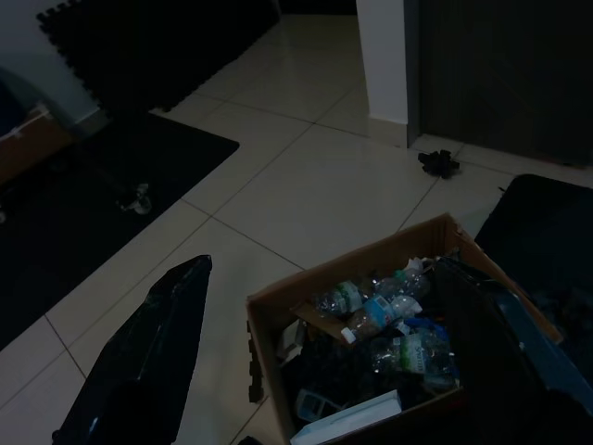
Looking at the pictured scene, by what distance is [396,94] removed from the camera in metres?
0.922

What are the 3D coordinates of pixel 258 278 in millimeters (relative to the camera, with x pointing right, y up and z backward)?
(-90, -127, -843)

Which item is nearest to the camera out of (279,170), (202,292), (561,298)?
(202,292)

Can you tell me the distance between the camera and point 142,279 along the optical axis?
3.042 ft

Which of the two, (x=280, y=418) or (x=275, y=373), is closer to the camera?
(x=280, y=418)

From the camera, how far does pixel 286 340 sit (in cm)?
66.0

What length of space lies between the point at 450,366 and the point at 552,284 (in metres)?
0.271

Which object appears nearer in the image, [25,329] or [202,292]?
[202,292]

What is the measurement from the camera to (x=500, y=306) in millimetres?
77

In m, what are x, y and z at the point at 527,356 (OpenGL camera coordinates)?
(0.042, -0.024, -0.067)

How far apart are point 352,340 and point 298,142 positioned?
73.4 cm

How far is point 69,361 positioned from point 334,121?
0.964m

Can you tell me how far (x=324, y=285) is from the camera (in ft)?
2.095

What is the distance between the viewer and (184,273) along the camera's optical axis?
9.2 centimetres

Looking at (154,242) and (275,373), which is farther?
(154,242)

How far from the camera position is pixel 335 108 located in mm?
1227

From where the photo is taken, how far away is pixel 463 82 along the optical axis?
0.851 m

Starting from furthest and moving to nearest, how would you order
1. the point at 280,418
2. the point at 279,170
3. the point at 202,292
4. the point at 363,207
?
1. the point at 279,170
2. the point at 363,207
3. the point at 280,418
4. the point at 202,292

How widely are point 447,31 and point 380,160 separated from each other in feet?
1.100

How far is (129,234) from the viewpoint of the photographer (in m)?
1.054

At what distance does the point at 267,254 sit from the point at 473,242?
0.470 m

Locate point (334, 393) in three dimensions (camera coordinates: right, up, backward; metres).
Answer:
(0.054, -0.258, -0.555)

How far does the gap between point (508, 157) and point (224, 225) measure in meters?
0.735
